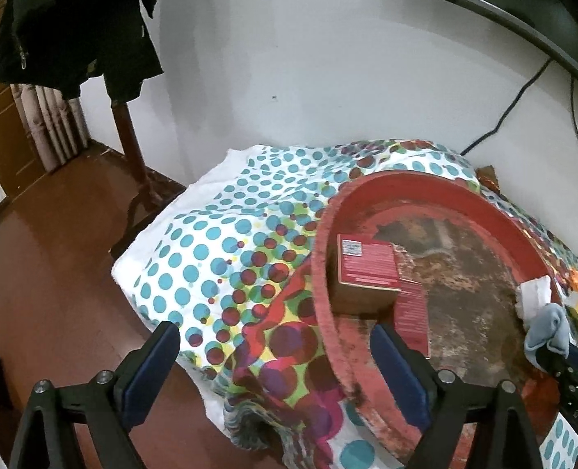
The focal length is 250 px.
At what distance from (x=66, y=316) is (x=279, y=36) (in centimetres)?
123.9

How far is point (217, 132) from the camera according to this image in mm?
757

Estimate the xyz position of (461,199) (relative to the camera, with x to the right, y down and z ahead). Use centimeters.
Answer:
(23.2, -5.2, 28.1)

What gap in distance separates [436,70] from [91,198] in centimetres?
172.3

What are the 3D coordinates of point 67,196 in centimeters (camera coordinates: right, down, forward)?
(-151.9, -30.5, 123.2)

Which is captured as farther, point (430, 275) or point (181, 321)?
point (181, 321)

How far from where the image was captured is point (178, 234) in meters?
0.375

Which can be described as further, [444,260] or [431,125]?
[431,125]

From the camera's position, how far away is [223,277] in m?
0.339

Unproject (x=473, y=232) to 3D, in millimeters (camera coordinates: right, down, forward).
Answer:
(246, -9, 272)

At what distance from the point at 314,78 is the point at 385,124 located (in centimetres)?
18.4

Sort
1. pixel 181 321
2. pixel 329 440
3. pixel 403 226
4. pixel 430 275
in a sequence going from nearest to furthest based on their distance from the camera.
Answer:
pixel 329 440 < pixel 430 275 < pixel 403 226 < pixel 181 321

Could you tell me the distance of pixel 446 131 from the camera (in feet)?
1.269

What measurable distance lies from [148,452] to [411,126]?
110.8 cm

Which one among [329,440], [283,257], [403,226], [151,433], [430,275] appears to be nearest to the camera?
[329,440]

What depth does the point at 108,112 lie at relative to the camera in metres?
1.223

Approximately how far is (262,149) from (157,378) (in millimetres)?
631

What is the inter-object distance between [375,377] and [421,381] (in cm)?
10.4

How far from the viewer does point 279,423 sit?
0.210 metres

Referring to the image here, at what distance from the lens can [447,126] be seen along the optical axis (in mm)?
380

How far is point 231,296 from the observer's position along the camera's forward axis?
0.333 meters

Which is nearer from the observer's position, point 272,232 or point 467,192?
point 467,192

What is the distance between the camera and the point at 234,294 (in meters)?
0.335
